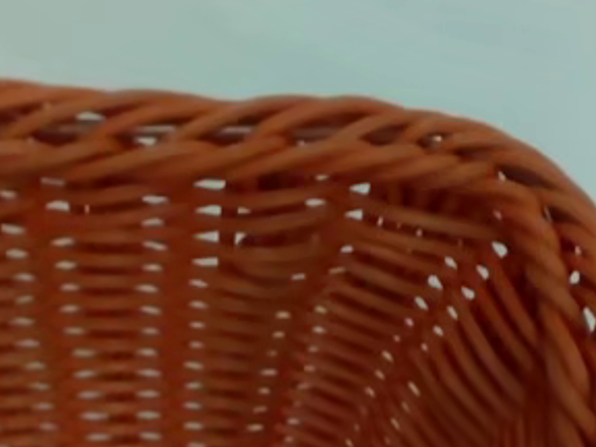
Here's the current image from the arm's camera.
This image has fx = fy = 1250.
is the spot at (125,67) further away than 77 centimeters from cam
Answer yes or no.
no
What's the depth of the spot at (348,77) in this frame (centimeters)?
Approximately 43.2 centimeters.
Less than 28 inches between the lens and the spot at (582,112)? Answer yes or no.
yes
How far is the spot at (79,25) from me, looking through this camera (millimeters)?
Depth: 396 millimeters.
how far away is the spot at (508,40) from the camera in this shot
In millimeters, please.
Maybe 485 millimeters.
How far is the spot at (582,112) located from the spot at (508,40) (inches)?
Looks like 1.6 inches.
